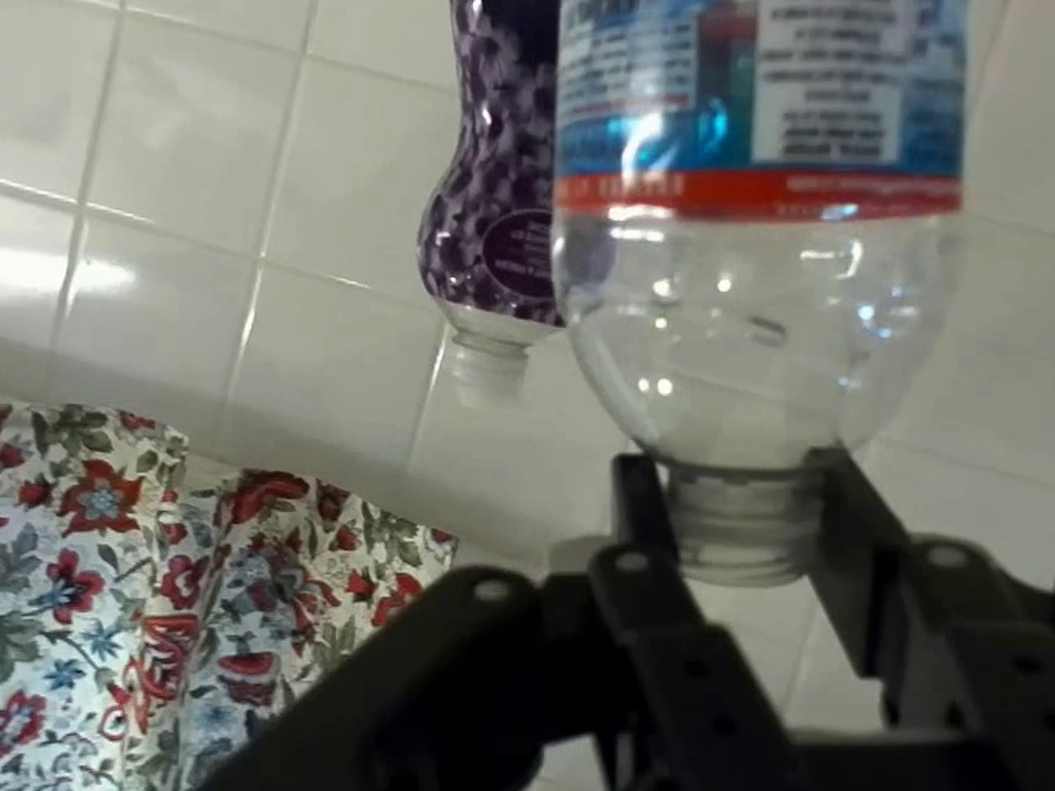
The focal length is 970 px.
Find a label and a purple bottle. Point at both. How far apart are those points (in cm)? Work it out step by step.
Label: pixel (761, 29), depth ≈ 13.3 cm
Purple bottle: pixel (486, 220), depth ≈ 30.3 cm
Difference across the image ≈ 5.1 cm
Depth difference = 30.3 - 13.3 = 17.0 cm
Total distance = √(difference across the image² + depth difference²) = √(5.1² + 17.0²) = 17.7 cm
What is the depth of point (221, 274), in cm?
52.4
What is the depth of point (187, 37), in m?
0.52
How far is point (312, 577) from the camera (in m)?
0.48
